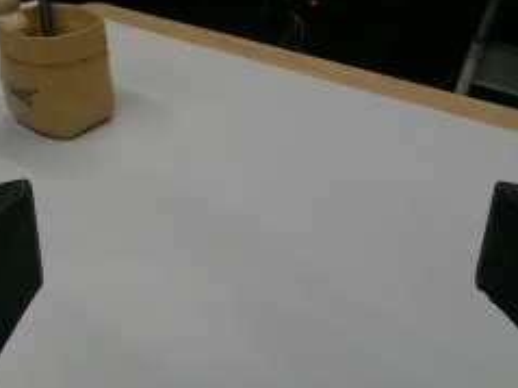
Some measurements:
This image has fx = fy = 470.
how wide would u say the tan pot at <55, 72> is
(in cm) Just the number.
7.6
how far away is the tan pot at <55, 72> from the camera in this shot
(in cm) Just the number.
31.5
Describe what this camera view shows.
A pale, mostly bare tabletop with a wooden edge fills most of the view, with a tan container holding some items at the upper left. Dark gripper fingers show at the left and right edges, and the background beyond the table is dark.
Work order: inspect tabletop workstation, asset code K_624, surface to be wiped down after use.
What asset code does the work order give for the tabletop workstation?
The work order gives the asset code K_624.
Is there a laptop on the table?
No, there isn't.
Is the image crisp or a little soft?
A little soft and grainy.
